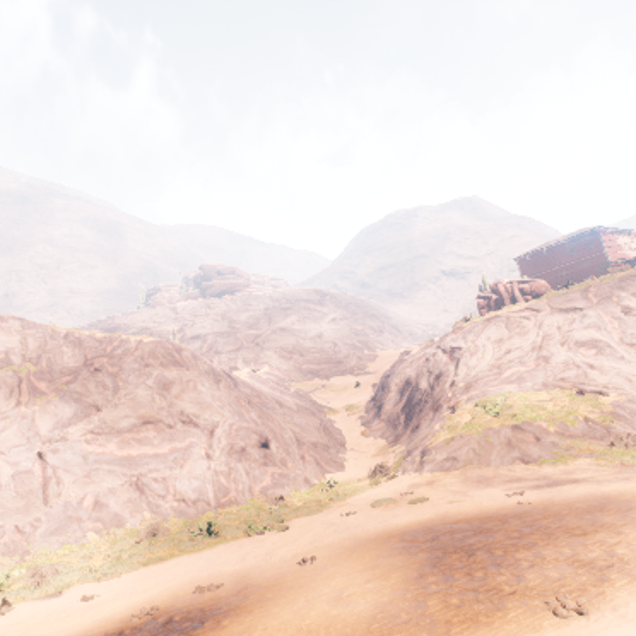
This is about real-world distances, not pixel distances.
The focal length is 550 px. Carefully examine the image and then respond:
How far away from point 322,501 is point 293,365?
3514cm

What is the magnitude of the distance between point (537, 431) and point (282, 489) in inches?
455

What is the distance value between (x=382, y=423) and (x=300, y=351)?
25.2 meters

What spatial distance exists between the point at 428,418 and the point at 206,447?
476 inches

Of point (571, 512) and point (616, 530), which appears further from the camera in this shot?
point (571, 512)

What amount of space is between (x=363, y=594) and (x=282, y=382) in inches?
1731

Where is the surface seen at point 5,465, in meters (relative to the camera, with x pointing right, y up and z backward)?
(-13.11, -6.15, -23.04)

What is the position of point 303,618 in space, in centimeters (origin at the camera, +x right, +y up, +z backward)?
(-30, -554, -1073)

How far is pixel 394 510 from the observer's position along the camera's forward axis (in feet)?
63.3

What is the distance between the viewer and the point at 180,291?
244ft

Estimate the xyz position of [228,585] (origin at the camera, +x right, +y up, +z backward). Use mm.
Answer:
(-2201, -6404, -13763)

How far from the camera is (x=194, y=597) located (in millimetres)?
13299

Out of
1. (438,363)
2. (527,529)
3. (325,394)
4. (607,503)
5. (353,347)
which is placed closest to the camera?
(527,529)

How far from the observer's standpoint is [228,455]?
26949mm

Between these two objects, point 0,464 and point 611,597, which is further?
point 0,464

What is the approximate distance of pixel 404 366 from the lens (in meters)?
39.6

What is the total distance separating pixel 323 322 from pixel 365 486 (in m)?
41.0

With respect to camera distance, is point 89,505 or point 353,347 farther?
point 353,347

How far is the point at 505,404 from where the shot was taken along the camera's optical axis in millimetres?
26851

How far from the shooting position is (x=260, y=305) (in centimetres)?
6707

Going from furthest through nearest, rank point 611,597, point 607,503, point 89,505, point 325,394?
point 325,394
point 89,505
point 607,503
point 611,597

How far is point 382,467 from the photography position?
27349 mm

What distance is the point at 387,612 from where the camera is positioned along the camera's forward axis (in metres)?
10.2
